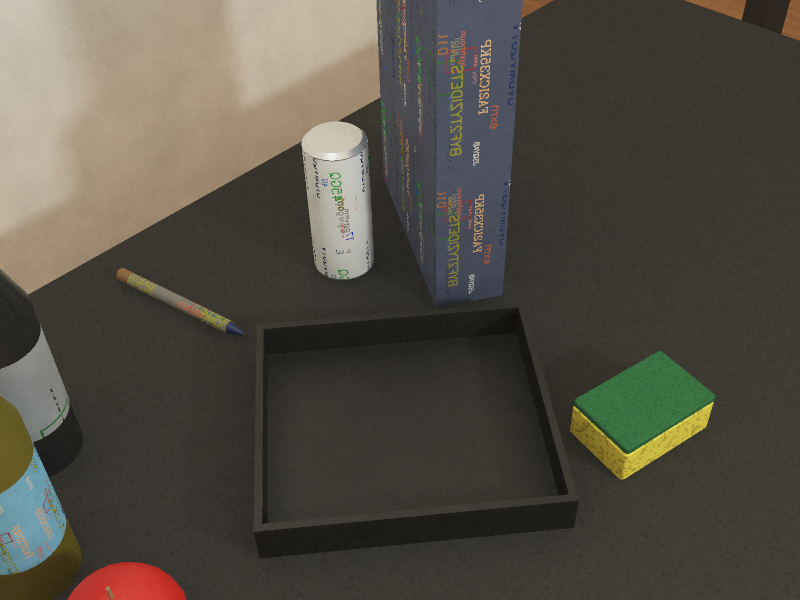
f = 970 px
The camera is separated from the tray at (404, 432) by 72.1 centimeters.
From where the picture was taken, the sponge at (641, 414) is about 68.5 centimeters away.
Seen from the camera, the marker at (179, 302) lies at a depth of 81.9 centimeters.
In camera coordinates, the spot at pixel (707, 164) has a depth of 96.4 centimeters.
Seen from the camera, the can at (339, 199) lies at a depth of 78.5 centimeters.
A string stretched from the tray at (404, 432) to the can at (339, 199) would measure 19.8 centimeters.
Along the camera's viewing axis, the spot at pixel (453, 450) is 70.8 centimeters out.
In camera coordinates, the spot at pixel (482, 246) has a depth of 78.7 centimeters.
